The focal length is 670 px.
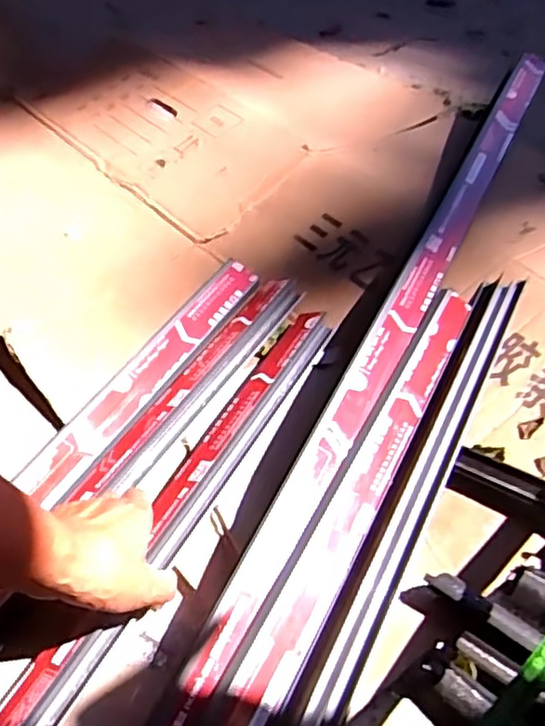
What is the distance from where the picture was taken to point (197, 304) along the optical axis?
795mm

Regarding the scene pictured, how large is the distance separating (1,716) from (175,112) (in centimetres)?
87.5

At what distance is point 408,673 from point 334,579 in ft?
0.302

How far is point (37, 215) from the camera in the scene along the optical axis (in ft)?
3.234

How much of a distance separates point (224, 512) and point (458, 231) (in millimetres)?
430

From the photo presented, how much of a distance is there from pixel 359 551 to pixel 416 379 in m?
0.192

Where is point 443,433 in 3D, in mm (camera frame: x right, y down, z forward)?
(165, 69, 633)

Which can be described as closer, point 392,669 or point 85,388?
point 392,669

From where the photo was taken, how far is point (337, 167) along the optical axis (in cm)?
93.7

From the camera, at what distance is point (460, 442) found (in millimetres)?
621

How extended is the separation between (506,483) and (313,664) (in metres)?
0.240

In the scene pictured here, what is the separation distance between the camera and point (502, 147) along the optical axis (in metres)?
0.908

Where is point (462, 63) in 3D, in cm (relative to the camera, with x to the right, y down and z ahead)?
(36.4, -56.8, 130.1)

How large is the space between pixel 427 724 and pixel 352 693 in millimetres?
63

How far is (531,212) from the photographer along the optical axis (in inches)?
33.62

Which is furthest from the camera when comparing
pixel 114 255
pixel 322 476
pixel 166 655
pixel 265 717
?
pixel 114 255

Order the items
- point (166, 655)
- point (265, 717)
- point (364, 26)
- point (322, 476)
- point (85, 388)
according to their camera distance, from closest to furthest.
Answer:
1. point (265, 717)
2. point (166, 655)
3. point (322, 476)
4. point (85, 388)
5. point (364, 26)

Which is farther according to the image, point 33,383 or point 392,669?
point 33,383

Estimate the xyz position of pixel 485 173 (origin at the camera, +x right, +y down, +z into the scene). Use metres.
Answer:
(0.277, -0.245, 0.874)

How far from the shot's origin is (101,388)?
0.700m

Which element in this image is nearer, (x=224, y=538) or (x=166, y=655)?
(x=166, y=655)

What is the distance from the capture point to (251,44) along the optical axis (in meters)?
1.342

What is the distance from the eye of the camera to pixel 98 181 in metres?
1.022
